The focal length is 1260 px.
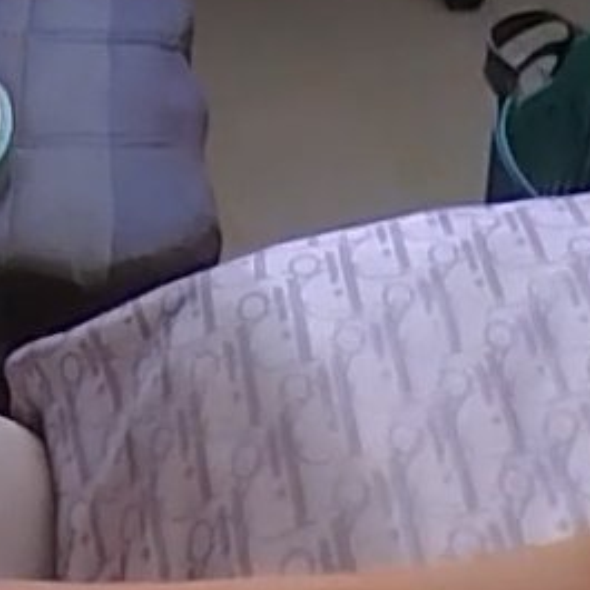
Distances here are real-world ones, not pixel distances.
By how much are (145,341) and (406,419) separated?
136 mm

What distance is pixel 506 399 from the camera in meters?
0.52

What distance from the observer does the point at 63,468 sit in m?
0.58

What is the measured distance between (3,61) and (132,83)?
0.10 m

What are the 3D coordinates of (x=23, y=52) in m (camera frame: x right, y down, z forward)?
(-0.204, -0.183, 0.923)

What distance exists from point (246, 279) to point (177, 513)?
0.11 metres

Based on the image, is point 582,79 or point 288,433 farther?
point 582,79

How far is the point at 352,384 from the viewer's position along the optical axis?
529 mm

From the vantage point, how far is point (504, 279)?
1.874ft

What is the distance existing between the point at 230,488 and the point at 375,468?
0.195 ft

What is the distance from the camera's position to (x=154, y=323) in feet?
1.89

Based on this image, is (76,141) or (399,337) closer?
(399,337)

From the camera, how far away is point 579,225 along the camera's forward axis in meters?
0.60

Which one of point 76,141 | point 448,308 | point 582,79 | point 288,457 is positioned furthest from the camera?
point 582,79

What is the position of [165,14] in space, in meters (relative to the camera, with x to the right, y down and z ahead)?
(-0.103, -0.224, 0.988)

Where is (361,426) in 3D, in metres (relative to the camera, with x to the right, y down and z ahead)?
(0.026, 0.053, 0.516)

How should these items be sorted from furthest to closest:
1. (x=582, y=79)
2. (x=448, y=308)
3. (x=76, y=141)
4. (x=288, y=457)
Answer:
(x=582, y=79) > (x=76, y=141) > (x=448, y=308) > (x=288, y=457)

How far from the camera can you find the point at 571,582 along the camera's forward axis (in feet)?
0.96

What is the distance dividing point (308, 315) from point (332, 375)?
39mm

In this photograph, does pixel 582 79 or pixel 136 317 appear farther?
pixel 582 79

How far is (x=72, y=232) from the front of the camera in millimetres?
883

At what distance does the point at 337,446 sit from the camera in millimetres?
505
